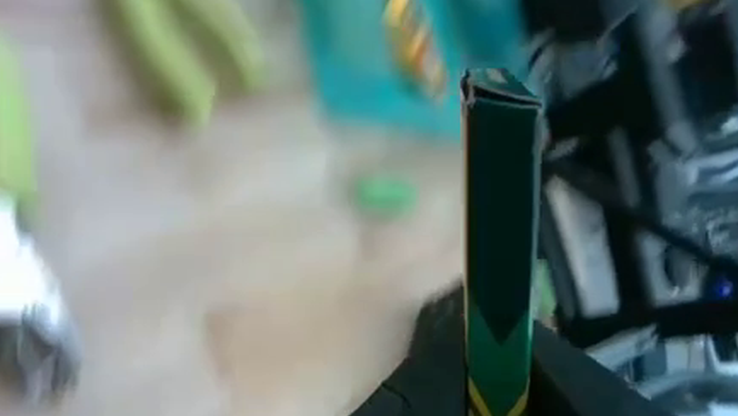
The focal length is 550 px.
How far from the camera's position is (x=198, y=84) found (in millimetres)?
284

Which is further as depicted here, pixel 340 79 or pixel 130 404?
pixel 340 79

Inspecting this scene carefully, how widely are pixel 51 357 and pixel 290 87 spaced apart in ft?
0.65

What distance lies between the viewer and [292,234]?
0.32m

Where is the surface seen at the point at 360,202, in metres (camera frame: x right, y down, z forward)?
(-0.005, -0.004, 0.374)

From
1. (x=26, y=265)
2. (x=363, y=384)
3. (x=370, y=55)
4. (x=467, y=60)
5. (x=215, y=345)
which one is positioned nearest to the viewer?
(x=26, y=265)

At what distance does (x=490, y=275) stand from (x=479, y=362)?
0.042ft

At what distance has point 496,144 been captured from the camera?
71mm

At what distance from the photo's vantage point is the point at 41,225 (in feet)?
0.71

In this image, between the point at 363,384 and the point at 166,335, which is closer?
the point at 166,335

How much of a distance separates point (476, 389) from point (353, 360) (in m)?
0.27

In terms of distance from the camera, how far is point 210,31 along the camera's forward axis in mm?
301

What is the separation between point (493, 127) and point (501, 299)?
0.078 ft

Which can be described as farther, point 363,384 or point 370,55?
point 370,55

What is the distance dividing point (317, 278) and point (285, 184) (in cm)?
5.7

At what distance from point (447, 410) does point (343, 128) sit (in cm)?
32.3

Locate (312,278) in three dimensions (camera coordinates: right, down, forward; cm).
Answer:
(-3.1, 4.1, 32.1)

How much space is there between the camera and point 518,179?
0.235ft

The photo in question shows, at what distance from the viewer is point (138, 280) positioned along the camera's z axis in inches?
9.48

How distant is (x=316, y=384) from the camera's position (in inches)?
11.97

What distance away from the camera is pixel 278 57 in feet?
1.13

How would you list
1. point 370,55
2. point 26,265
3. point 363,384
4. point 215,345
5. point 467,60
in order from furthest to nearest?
point 467,60 > point 370,55 > point 363,384 > point 215,345 > point 26,265

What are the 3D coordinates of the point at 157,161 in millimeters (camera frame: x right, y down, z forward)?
(-93, -20, 262)
